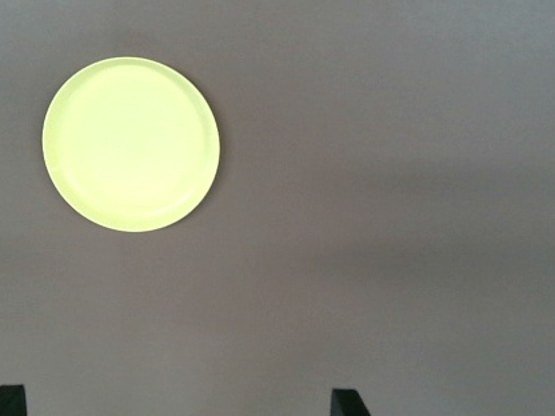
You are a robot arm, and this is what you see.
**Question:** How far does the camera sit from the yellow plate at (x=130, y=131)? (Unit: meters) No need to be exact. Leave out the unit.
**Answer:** 0.55

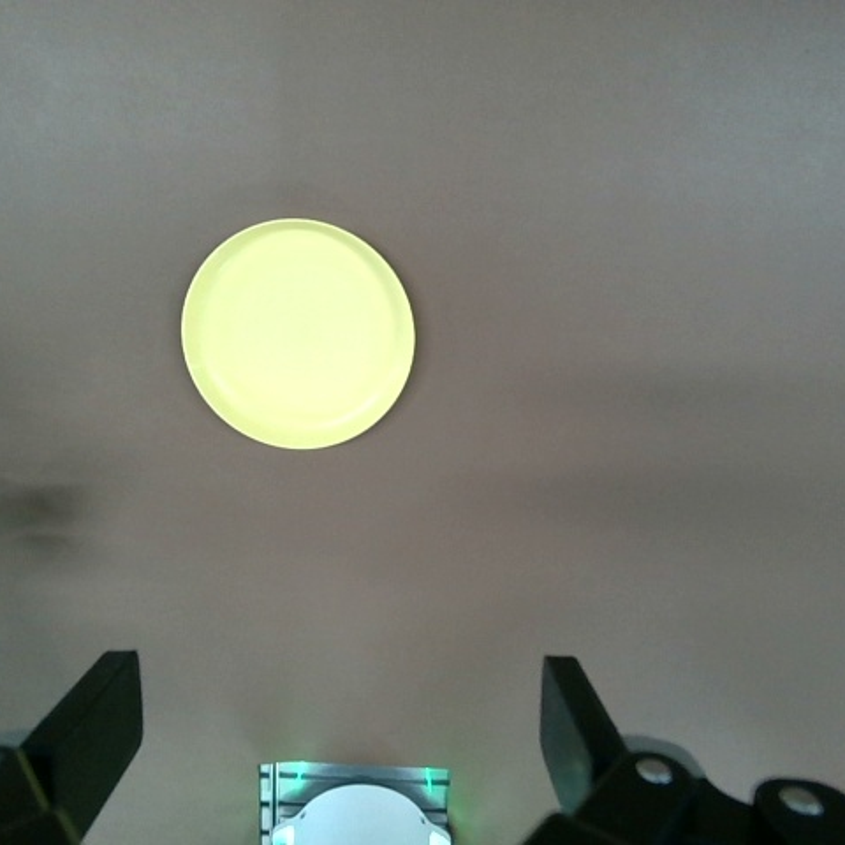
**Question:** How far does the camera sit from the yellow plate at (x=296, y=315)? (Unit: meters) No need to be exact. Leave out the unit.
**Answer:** 0.55

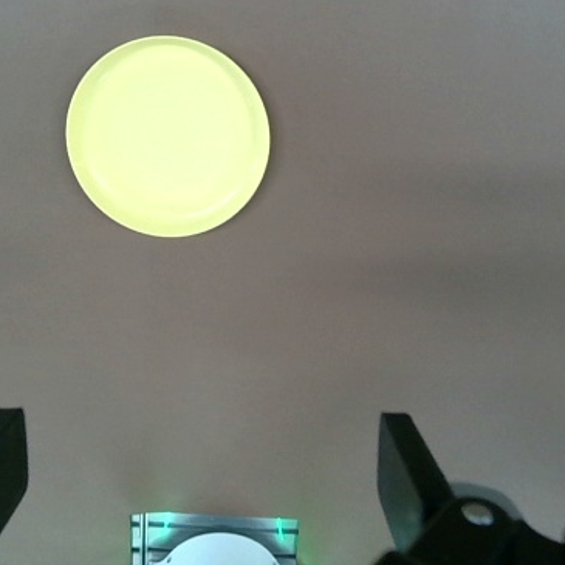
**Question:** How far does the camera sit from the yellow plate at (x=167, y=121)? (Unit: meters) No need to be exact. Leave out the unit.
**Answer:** 0.55

